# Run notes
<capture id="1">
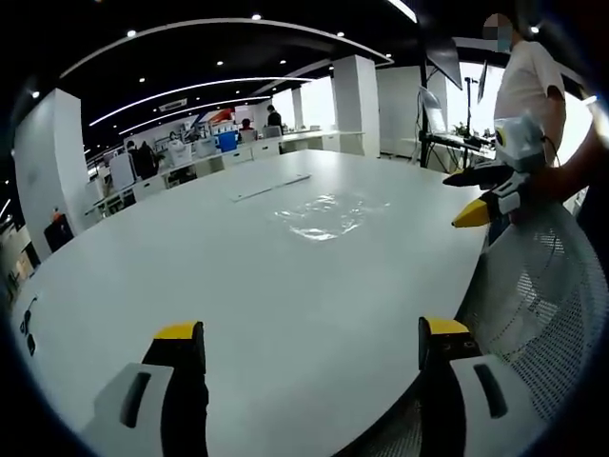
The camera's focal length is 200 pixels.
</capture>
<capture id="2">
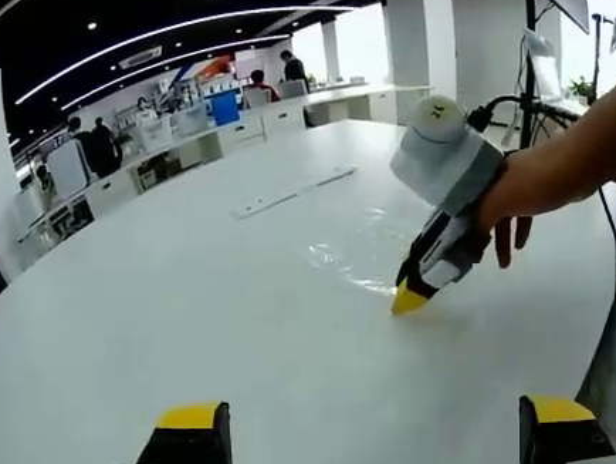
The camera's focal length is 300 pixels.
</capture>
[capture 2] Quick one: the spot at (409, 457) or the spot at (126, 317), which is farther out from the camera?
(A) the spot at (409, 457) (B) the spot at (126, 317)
B
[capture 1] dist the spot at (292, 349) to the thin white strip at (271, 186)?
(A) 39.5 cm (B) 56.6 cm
B
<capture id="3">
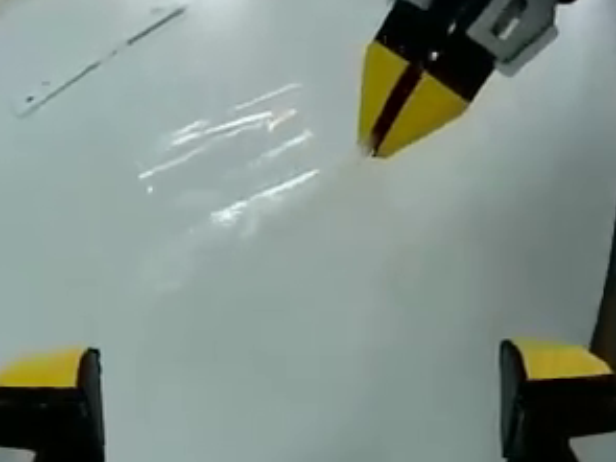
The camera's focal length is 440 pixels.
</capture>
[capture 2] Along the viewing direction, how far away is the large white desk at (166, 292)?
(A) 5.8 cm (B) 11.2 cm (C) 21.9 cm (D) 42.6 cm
D
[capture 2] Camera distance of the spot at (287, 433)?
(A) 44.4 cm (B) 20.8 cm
B
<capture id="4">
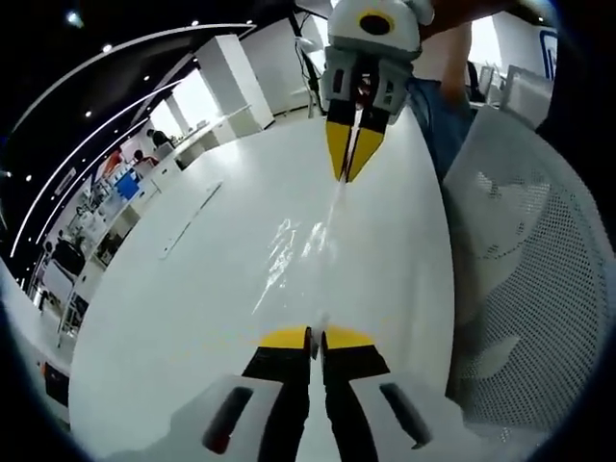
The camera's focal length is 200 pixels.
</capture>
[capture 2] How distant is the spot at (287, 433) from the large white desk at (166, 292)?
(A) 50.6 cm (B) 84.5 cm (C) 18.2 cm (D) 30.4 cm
D
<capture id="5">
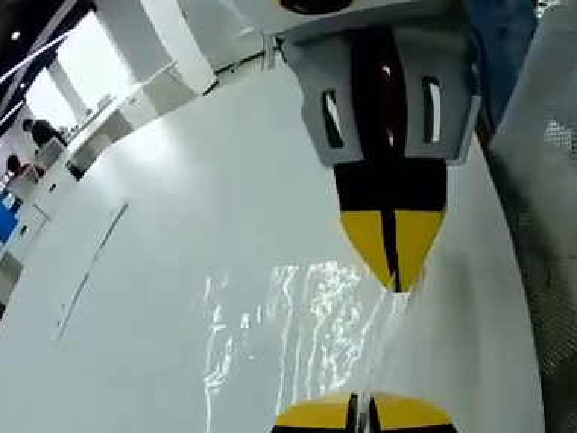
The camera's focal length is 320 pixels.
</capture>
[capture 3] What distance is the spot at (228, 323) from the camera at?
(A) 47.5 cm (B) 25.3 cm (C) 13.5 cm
B
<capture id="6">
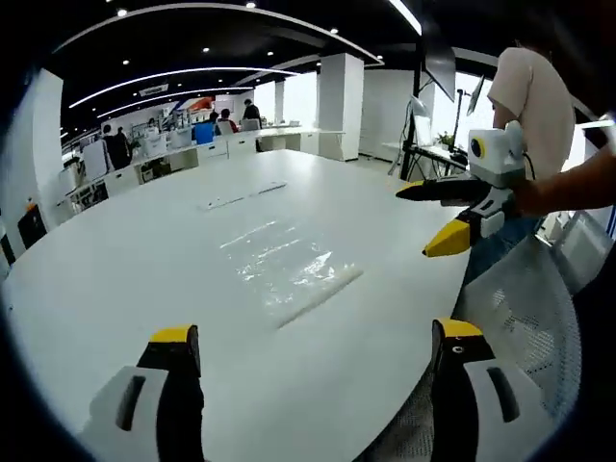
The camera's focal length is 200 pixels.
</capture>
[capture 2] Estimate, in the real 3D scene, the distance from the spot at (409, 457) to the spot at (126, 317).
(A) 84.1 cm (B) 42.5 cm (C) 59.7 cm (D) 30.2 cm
B
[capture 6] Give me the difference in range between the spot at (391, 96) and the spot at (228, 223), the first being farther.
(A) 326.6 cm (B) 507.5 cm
A
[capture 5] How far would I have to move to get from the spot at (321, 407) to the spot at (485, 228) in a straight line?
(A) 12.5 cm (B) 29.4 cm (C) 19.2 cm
C
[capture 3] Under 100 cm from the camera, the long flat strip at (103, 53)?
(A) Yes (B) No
A
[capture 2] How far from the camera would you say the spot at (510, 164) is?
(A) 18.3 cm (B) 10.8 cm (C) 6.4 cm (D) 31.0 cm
A
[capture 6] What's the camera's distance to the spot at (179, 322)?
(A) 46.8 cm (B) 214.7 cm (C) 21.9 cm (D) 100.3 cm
C
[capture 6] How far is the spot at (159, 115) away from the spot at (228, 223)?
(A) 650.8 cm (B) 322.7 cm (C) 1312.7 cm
A
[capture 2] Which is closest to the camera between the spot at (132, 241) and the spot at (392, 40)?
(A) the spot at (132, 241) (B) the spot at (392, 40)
A
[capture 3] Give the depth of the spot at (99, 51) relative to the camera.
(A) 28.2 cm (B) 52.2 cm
B
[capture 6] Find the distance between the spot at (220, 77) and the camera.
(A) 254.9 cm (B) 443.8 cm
B
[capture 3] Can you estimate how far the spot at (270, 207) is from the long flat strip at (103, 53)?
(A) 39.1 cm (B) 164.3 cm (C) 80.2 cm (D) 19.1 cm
A
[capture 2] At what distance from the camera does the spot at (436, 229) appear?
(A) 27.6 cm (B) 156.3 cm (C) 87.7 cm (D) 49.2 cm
A
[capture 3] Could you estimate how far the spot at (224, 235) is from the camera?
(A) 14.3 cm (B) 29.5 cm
B
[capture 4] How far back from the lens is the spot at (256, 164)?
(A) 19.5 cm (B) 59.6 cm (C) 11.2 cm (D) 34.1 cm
B
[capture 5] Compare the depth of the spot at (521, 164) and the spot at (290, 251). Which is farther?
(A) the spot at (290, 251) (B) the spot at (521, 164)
A
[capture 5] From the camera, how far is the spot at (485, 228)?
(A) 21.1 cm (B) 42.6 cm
A
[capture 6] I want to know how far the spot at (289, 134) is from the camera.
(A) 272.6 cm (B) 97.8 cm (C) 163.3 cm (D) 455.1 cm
A
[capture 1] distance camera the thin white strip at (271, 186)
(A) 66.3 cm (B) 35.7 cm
A
